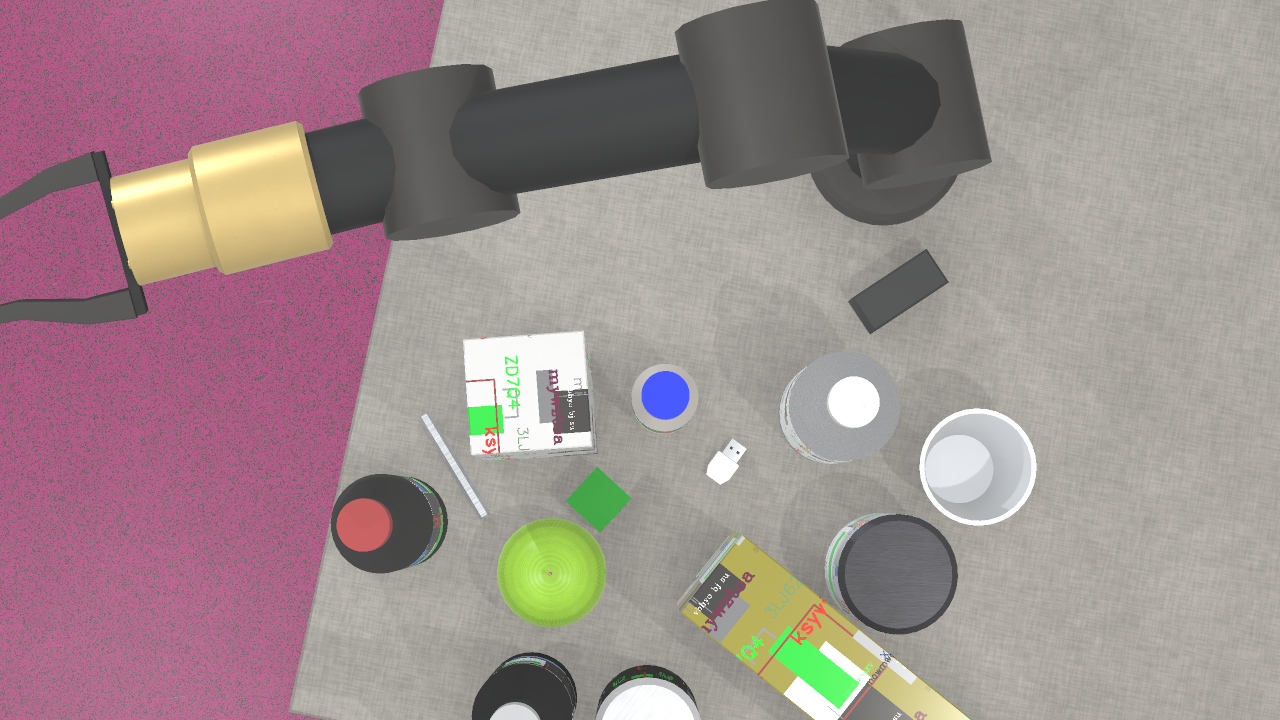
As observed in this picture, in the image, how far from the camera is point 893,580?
4.850 ft

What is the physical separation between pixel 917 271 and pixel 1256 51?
0.277 metres

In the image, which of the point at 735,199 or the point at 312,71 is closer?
the point at 735,199

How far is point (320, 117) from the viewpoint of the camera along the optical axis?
2.265 meters

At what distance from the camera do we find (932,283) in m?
1.571

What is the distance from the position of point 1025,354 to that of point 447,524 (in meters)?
0.398

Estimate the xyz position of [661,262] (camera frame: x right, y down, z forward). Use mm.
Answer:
(14, -65, 1600)

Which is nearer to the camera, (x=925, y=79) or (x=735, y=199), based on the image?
(x=925, y=79)

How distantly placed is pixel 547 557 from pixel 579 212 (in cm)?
23.7

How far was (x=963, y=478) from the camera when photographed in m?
1.588

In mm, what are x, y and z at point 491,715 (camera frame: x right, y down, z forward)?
(-87, 208, 1408)

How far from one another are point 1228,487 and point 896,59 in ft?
1.375

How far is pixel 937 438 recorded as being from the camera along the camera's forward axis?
61.35 inches

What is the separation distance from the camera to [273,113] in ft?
7.433

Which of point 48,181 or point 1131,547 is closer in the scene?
point 48,181

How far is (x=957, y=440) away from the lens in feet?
5.215

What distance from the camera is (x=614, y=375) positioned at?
62.82 inches
